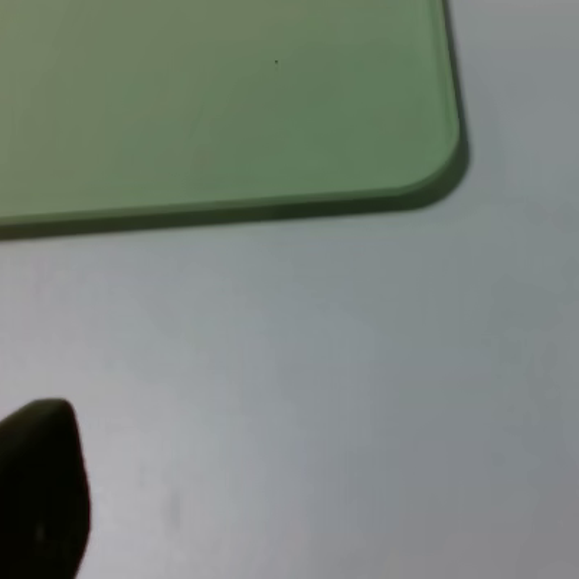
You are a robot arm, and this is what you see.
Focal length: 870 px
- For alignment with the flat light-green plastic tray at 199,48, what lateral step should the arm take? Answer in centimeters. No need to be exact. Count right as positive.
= -10
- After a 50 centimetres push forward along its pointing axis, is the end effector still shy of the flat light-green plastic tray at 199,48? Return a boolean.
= False
